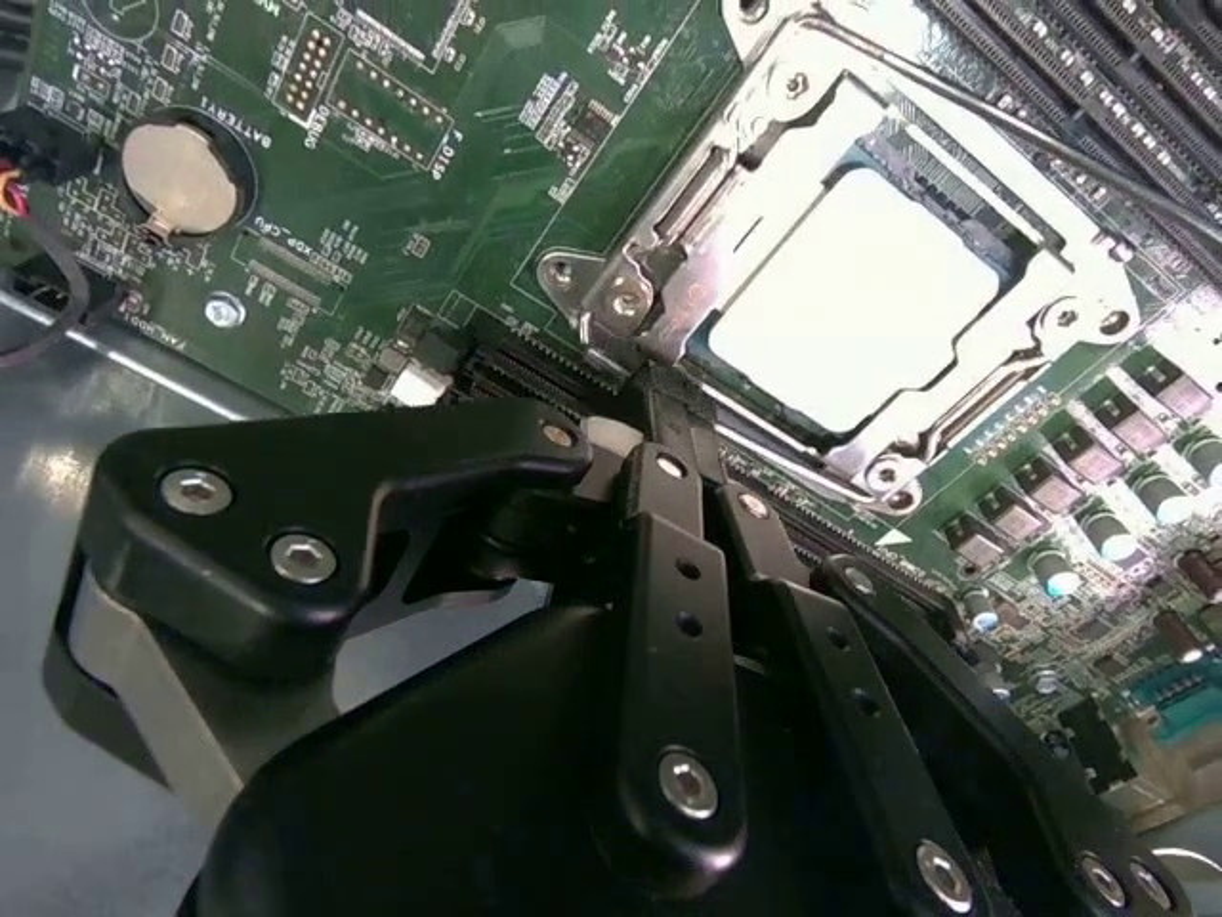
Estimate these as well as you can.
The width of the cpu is 4.4 cm.
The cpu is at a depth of 14.0 cm.
